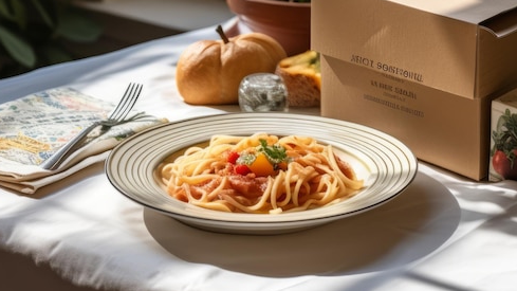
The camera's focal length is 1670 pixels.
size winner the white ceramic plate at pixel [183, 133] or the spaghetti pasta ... the white ceramic plate
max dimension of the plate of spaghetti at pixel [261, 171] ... 0.9 ft
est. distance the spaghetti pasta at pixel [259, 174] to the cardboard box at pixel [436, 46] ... 0.6 ft
